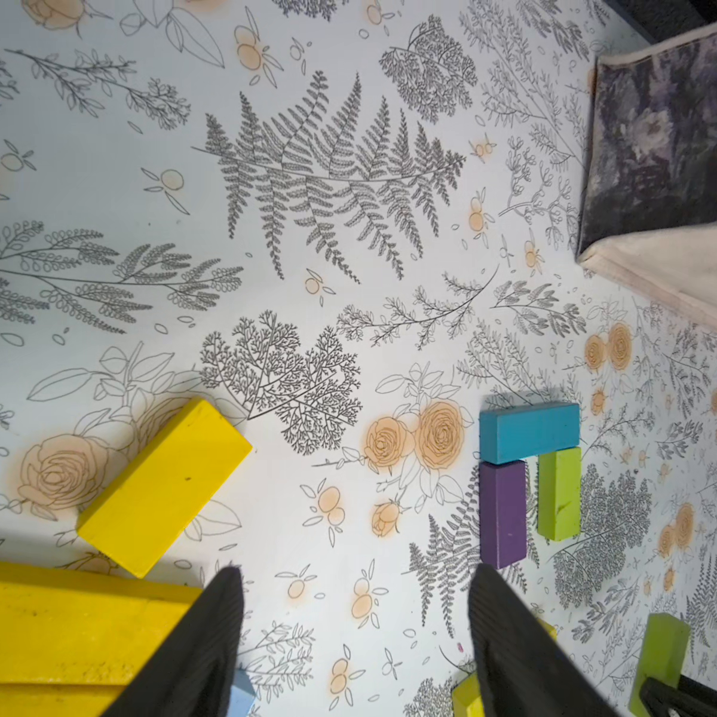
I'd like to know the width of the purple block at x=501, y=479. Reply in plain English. The span of the purple block at x=501, y=479 from edge to edge is 31 millimeters.
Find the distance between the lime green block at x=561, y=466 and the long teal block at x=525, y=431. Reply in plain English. The estimated distance from the long teal block at x=525, y=431 to the lime green block at x=561, y=466 is 49 millimeters.
